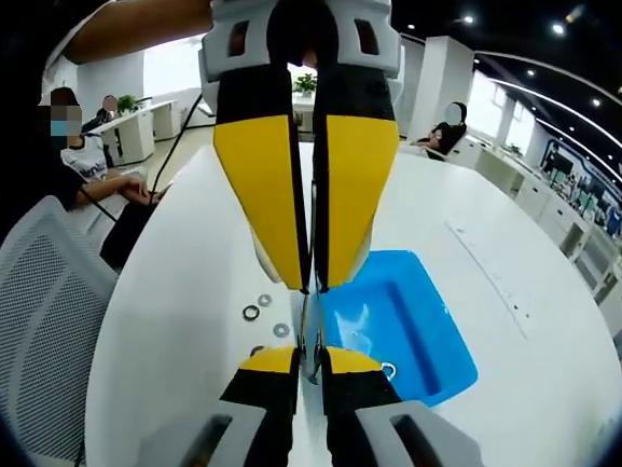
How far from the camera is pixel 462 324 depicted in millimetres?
229

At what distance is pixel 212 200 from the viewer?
39.0 centimetres

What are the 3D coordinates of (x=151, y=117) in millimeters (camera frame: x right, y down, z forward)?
(-2430, -1817, 2508)

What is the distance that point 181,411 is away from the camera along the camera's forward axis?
127mm

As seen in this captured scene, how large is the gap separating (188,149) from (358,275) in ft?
11.405

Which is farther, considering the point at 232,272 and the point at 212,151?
the point at 212,151

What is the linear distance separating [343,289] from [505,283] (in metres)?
0.313

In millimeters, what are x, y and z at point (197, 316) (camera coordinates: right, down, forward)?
(-121, 87, 209)

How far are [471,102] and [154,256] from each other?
526.6cm

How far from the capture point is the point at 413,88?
358.9 centimetres

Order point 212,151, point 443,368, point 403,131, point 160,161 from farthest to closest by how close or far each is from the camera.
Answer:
point 403,131 → point 160,161 → point 212,151 → point 443,368

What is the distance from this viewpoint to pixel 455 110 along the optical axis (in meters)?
1.667

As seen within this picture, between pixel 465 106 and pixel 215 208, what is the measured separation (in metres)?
2.412

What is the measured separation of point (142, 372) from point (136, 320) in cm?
6.4

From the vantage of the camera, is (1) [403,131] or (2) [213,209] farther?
(1) [403,131]

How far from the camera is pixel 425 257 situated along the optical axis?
326 millimetres

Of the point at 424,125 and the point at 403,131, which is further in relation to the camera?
the point at 403,131

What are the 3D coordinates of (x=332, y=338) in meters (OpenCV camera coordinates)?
(0.017, 0.085, 0.171)

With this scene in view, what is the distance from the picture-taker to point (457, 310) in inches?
9.72

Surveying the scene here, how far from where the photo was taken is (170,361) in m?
0.162

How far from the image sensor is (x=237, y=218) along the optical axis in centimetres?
35.2

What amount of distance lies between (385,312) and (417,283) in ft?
0.162

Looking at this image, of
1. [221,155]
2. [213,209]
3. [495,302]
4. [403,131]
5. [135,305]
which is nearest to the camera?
[221,155]
